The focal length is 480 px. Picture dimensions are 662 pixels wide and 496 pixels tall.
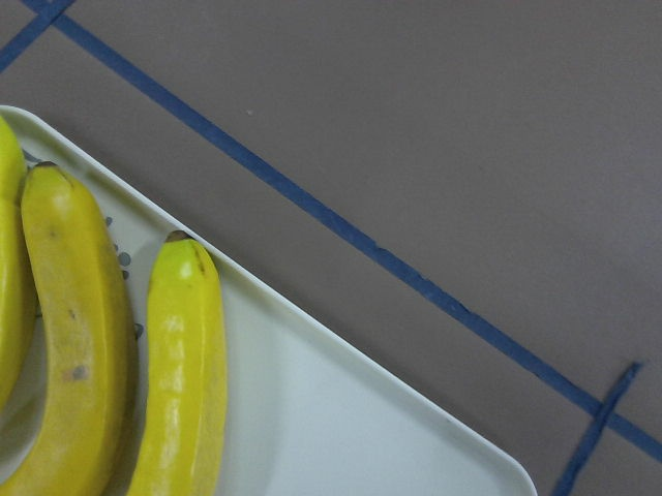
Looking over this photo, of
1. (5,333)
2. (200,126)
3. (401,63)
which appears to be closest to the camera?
(5,333)

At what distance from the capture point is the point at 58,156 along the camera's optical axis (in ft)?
0.833

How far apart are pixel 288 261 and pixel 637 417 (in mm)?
215

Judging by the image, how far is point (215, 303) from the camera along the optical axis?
0.734ft

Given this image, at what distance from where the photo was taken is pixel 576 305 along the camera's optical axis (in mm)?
277

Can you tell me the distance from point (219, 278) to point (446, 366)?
131 mm

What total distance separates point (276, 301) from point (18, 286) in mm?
117

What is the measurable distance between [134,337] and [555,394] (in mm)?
225

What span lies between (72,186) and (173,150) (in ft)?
0.199

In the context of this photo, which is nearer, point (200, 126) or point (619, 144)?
point (200, 126)

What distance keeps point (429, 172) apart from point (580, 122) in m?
0.104

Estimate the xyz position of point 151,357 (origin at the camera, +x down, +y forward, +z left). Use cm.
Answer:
(4.7, 21.2, 7.9)

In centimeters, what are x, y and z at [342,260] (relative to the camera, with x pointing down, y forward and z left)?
(0.6, 26.5, -0.6)

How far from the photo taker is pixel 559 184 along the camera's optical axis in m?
0.288

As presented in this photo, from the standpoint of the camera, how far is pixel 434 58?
0.293 m

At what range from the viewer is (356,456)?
24.7 centimetres

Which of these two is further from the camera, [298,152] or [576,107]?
[576,107]

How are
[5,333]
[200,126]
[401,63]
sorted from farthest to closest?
[401,63], [200,126], [5,333]

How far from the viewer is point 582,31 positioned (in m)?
0.309

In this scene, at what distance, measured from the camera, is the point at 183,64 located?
0.274 m

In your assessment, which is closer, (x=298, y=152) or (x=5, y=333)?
(x=5, y=333)

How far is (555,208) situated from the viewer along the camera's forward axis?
0.936 ft

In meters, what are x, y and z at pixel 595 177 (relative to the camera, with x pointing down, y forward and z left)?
(-0.045, 0.292, -0.160)
